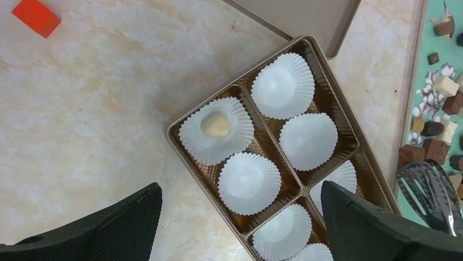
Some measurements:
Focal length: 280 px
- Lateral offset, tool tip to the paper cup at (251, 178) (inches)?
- Right 0.5 in
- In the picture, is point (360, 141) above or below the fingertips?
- Above
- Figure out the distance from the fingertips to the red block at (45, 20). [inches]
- Roughly 10.4 in
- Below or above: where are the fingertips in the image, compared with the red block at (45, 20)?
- Below
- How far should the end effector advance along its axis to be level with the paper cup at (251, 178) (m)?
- Roughly 0.115 m
